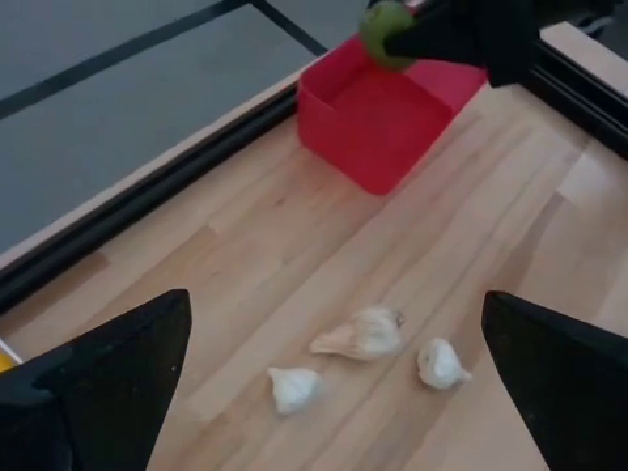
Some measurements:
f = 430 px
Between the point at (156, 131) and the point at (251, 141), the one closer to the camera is the point at (251, 141).
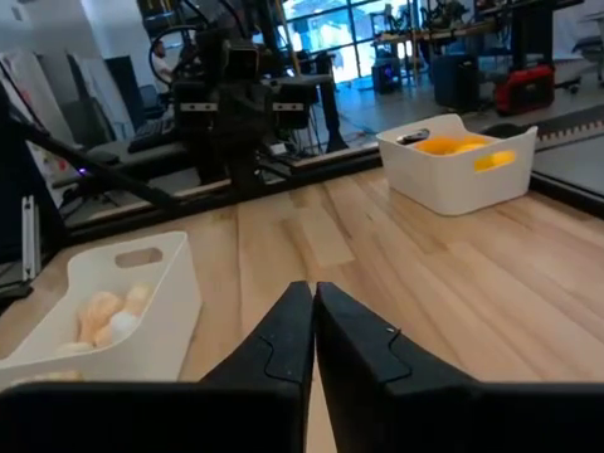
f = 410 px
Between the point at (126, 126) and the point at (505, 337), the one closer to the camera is the point at (505, 337).
